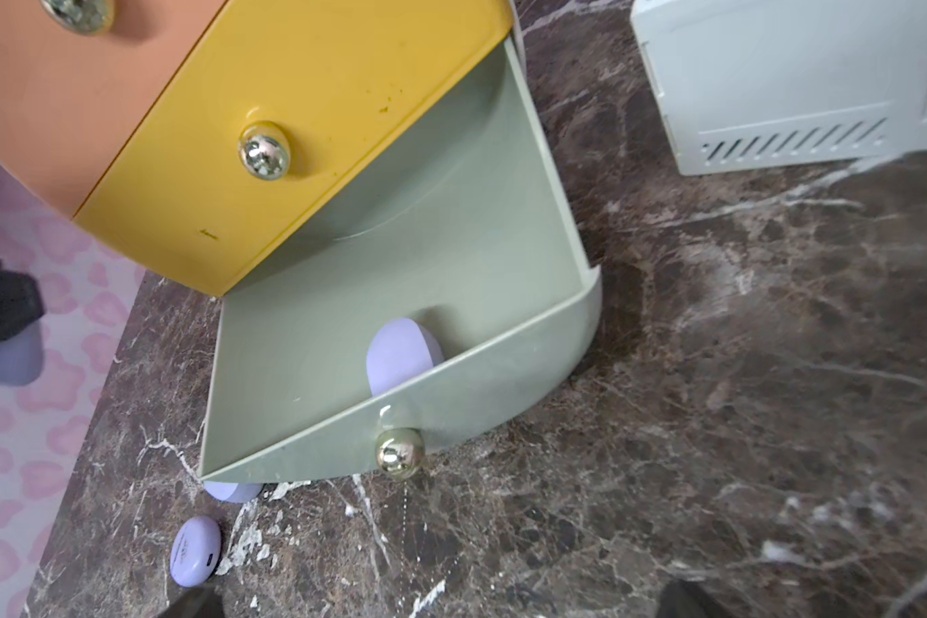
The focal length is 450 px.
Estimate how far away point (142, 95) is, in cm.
18.7
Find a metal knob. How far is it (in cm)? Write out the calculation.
Pixel: (266, 146)
Edges: (239, 151), (290, 151)
Span in pixels = 290 - 239 = 51 px
Actual span ≈ 2.2 cm
Depth = focal length · actual span / span in pixels = 450 · 2.2 / 51 = 19.4 cm
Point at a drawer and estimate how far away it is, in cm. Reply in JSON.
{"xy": [342, 39], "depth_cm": 18.1}
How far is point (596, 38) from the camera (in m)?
0.292
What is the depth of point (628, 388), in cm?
20.9
